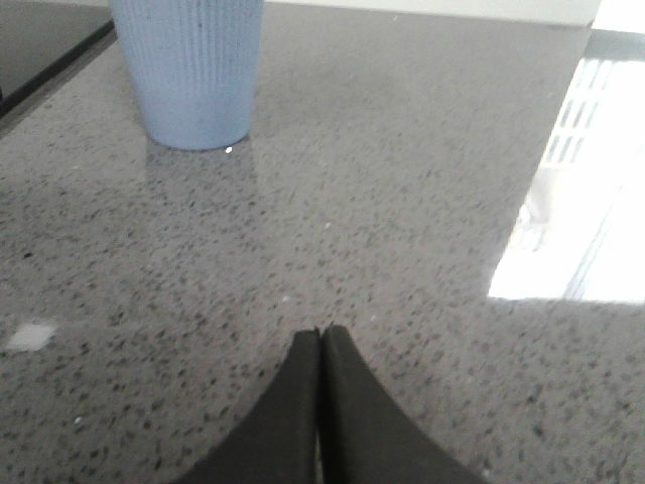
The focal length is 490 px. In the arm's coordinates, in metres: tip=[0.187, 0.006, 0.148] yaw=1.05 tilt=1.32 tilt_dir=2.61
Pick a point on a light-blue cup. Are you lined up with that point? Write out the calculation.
Light-blue cup: pixel (191, 50)
Where the gripper would land, going straight down: (326, 444)
Offset right in the image ≈ -0.059 m
Offset up in the image ≈ 0.148 m
Image right, in the arm's axes = (cos(yaw), sin(yaw)) = (cos(1.05), sin(1.05)) = (0.498, 0.867)
Image up, in the arm's axes = (-sin(yaw), cos(yaw)) = (-0.867, 0.498)
Move = offset right × image right + offset up × image up = -0.059 × (0.498, 0.867) + 0.148 × (-0.867, 0.498) = (-0.158, 0.023) m
New position = tip + move = (0.187, 0.006) + (-0.158, 0.023) = (0.029, 0.029) m
Distance to move = √((-0.158)² + 0.023²) = 0.160 m
Lined up (within 0.02 m)? 0.160 ≥ 0.02, so no
